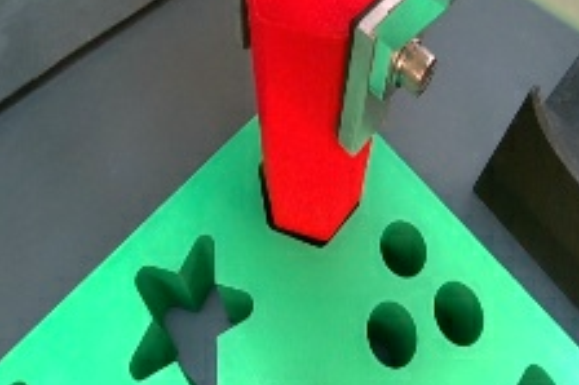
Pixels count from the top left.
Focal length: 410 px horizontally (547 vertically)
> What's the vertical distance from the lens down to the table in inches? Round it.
9 in
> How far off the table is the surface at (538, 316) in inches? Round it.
2 in
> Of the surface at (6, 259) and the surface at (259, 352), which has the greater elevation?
the surface at (259, 352)
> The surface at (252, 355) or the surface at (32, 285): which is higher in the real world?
the surface at (252, 355)
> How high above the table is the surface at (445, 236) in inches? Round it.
2 in
